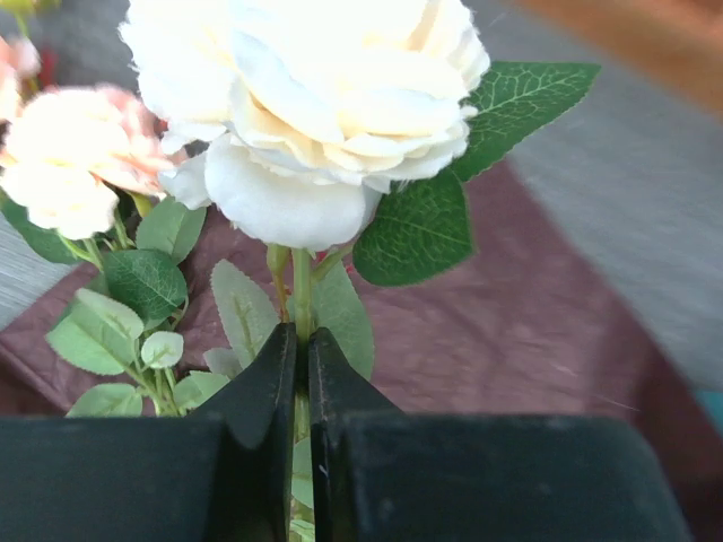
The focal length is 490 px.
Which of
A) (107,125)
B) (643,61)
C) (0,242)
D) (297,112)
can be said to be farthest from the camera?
(643,61)

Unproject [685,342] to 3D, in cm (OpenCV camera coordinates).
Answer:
(18.9, 4.2, 30.6)

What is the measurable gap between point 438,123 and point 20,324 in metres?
0.25

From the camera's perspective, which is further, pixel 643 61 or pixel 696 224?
pixel 696 224

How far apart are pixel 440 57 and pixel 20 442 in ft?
0.28

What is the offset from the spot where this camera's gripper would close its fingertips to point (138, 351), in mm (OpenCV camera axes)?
(-90, 19, 79)

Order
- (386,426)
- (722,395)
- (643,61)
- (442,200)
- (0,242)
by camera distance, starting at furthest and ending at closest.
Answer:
1. (722,395)
2. (643,61)
3. (0,242)
4. (442,200)
5. (386,426)

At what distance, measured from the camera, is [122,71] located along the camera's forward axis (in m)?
0.24

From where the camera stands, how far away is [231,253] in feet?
0.85

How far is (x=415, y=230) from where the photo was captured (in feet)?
0.39

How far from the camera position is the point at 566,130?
0.28 metres

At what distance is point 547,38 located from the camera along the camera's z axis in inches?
10.56

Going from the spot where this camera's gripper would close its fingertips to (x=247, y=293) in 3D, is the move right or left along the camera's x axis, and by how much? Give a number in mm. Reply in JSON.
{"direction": "left", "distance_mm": 20}

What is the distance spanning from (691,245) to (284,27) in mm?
295

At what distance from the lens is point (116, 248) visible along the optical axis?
0.734ft

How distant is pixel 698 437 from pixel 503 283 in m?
0.11

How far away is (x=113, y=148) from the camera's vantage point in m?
0.19

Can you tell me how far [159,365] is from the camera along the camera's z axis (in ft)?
0.76

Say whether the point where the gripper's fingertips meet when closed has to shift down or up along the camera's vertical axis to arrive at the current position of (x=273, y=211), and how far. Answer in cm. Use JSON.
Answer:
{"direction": "up", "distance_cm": 3.1}

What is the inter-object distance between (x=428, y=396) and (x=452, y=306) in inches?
2.13

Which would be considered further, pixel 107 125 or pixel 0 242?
pixel 0 242

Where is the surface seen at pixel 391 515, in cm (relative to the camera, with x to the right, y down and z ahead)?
(0.2, 1.5, 3.0)

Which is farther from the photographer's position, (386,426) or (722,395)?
(722,395)

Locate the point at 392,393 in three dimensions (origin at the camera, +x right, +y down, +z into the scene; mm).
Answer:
(17, 70, 282)

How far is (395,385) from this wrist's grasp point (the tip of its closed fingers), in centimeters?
14.6

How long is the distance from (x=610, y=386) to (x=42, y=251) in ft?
1.02

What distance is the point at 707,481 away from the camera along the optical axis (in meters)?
0.23
